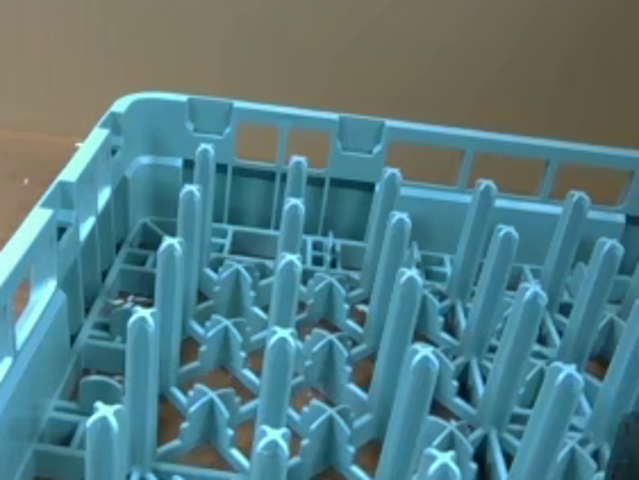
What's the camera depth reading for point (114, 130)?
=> 41.9 centimeters
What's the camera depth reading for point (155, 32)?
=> 57.2 centimeters
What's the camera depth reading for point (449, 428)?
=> 35.7 centimeters
